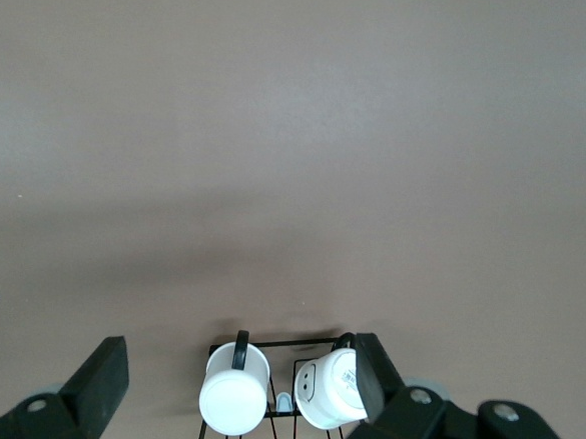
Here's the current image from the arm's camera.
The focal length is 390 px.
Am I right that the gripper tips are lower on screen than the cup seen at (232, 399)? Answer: No
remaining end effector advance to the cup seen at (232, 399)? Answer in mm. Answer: 303 millimetres
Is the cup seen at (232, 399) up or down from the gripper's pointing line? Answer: Down
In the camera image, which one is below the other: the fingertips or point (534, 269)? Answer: The fingertips
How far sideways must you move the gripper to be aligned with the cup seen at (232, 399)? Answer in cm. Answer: Left by 3.1 centimetres
